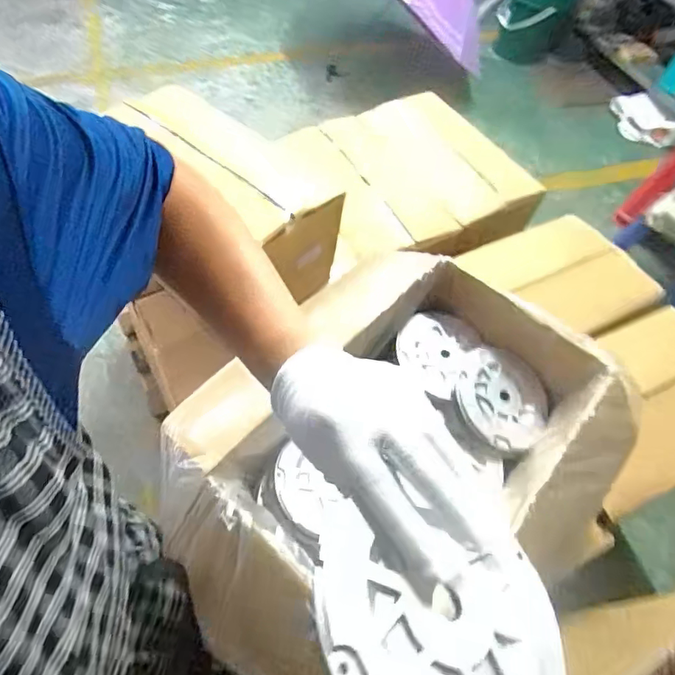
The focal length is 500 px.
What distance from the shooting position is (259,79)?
2.15 metres

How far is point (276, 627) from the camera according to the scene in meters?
0.50

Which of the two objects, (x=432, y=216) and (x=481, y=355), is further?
(x=432, y=216)

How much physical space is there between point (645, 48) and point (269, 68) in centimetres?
162.1

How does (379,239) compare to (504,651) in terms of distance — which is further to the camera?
(379,239)

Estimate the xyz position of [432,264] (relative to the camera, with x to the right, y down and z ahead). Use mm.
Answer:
(127, -108, 706)

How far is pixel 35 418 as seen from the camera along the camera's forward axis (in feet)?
0.72

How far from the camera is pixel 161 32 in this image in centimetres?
220.1

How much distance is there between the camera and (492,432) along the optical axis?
708 mm

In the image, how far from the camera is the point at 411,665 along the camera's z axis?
257 millimetres

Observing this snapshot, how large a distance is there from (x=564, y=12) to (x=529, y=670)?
2.66 metres

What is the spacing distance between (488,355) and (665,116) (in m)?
1.94

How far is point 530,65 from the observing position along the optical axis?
7.631 ft

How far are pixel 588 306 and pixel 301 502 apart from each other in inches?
26.33

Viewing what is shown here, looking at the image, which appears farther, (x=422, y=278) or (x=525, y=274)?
(x=525, y=274)

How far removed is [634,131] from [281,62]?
1.52m

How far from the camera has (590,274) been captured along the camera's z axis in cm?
100.5

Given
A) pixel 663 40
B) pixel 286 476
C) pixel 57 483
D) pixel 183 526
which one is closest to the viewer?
pixel 57 483

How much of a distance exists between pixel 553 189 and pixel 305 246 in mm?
1640

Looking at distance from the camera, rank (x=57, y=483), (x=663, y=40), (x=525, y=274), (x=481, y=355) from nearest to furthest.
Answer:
(x=57, y=483) < (x=481, y=355) < (x=525, y=274) < (x=663, y=40)

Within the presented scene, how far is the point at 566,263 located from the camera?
1.02 m

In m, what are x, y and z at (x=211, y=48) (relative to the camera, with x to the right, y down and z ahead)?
(-0.628, -1.446, 2.243)

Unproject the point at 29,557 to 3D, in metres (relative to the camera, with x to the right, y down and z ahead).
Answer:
(-0.148, 0.103, 0.233)
